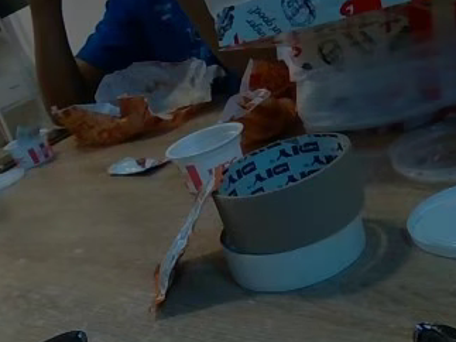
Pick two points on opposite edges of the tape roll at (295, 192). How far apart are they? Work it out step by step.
True size ≈ 7.6 cm
Endpoints: (222, 218), (362, 169)
Apparent size = sqrt((362 - 222)^2 + (218 - 169)^2) = 148 px
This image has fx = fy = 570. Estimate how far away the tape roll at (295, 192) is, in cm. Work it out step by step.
Depth = focal length * true size / apparent size = 570 * 7.6 / 148 = 29.3 cm
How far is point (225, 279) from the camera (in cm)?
33.1
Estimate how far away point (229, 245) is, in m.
0.312
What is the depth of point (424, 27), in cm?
38.4
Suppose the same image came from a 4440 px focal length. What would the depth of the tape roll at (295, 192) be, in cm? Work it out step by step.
Depth = focal length * true size / apparent size = 4440 * 7.6 / 148 = 228.0 cm
